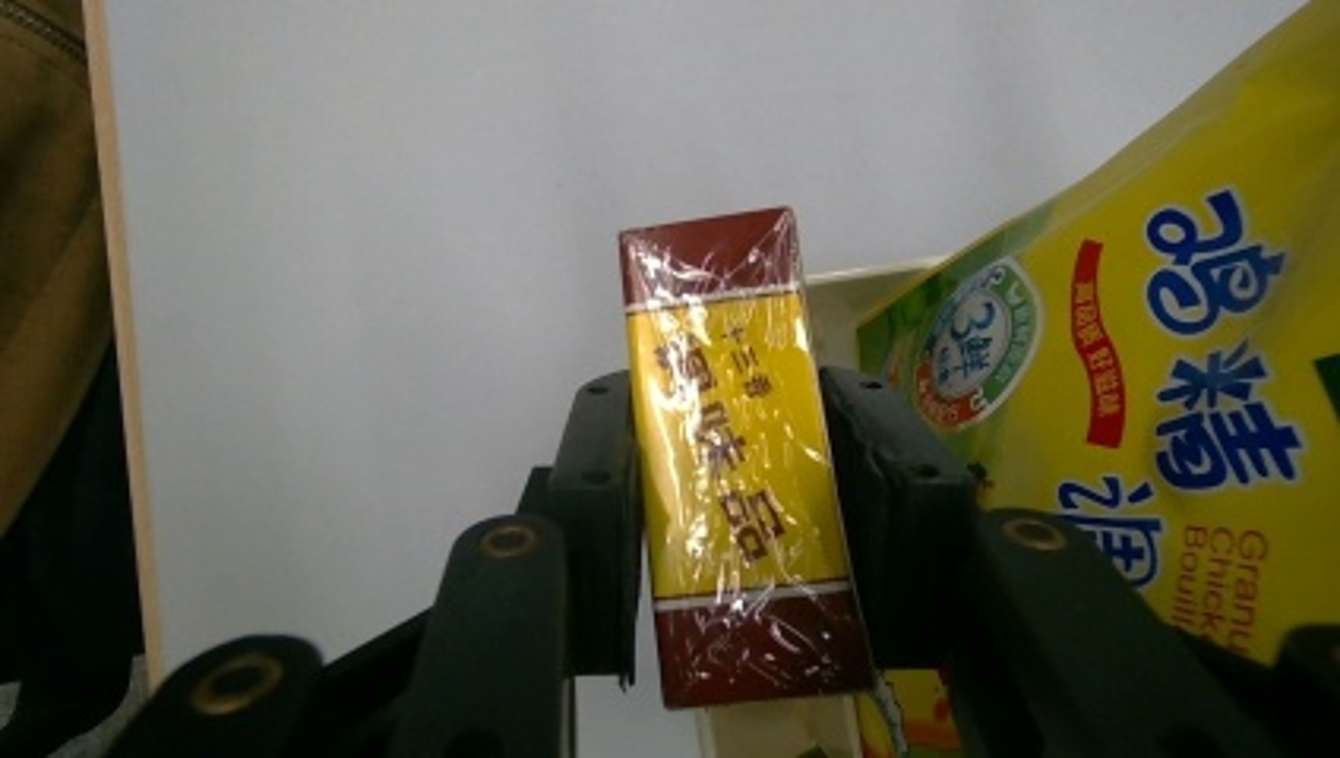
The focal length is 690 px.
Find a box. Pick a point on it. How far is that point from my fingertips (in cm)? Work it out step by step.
Where the fingertips would meet: pixel (723, 419), depth ~ 11.2 cm
Box: pixel (728, 459), depth ~ 8.8 cm
Ahead = object depth - fingertip depth = 8.8 - 11.2 = -2.4 cm
Right of the fingertips ~ -0.1 cm
Down from the fingertips ~ 0.4 cm
Distance = sqrt(ahead**2 + right**2 + down**2) = sqrt((-2.4)**2 + (-0.1)**2 + 0.4**2) = 2.4 cm
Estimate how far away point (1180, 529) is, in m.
0.107
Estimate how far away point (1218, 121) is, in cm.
11.2
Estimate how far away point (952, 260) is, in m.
0.190
